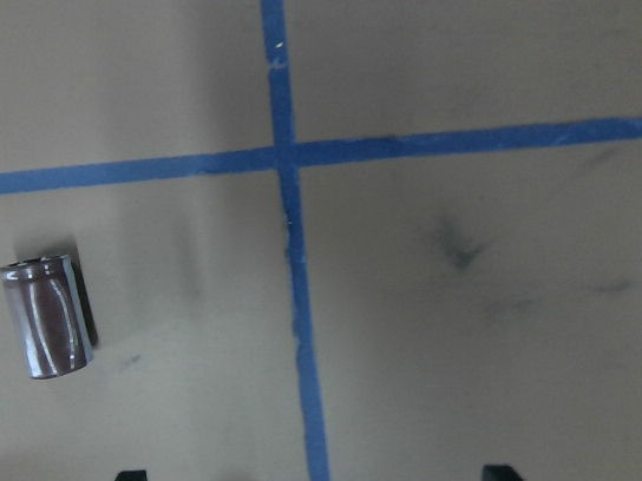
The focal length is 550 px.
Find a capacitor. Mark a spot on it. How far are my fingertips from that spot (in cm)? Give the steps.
Where the fingertips would meet: at (309, 480), depth ≈ 16.0 cm
Capacitor: at (40, 285), depth ≈ 23.4 cm
Ahead = object depth - fingertip depth = 23.4 - 16.0 = 7.4 cm
Right of the fingertips ≈ -11.0 cm
Down from the fingertips ≈ -5.7 cm
Straight-line distance = √(ahead² + right² + down²) = √(7.4² + (-11.0)² + (-5.7)²) = 14.4 cm
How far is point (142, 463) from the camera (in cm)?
27.7
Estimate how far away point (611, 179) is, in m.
0.250
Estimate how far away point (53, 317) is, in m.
0.238
